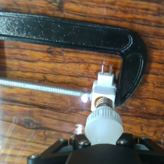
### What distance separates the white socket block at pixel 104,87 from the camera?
13.8 in or so.

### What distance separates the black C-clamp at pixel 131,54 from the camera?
12.9 in or so.

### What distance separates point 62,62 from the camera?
14.6 in or so.

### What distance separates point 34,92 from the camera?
16.1 in or so.

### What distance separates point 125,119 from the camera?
15.8 in or so.

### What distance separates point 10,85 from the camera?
15.1 in or so.

